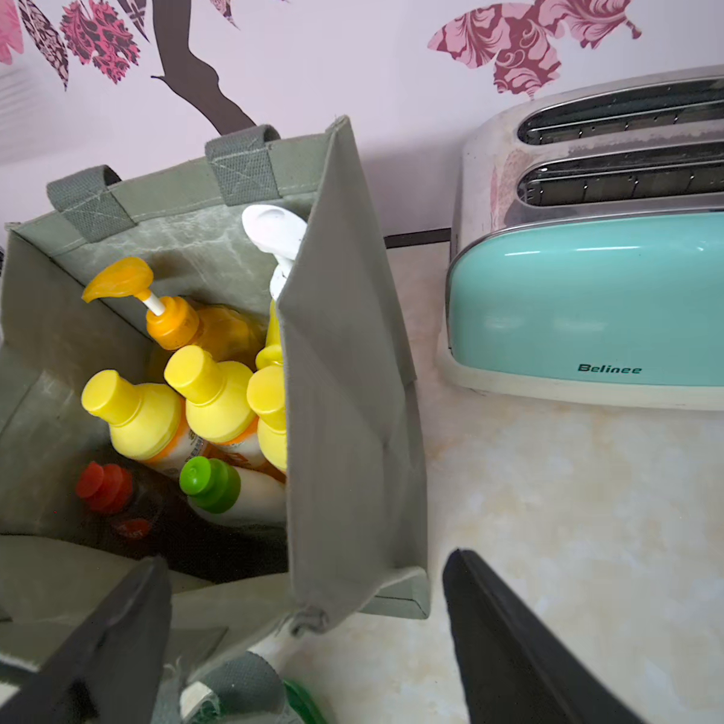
Suppose another picture is butted against this photo's right edge. Is the mint toaster nearer that shared border than the opposite edge?
A) yes
B) no
A
Which side of the frame, right or left, is free of the yellow cap located at x=111, y=398?
A) left
B) right
B
Reading the image from its top edge downward, does the mint toaster come before the yellow cap located at x=111, y=398?
A) no
B) yes
B
Would taping a card over the left half of the image leave the dish soap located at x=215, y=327 mostly uncovered?
A) no
B) yes
A
If someone looked at this image through the back of the sheet, on which side of the yellow cap located at x=111, y=398 would they see the mint toaster, right or left?
A) right
B) left
B
If the image were mistakenly rotated 180 degrees, which side of centre would the dish soap land on, left or right?
A) right
B) left
A
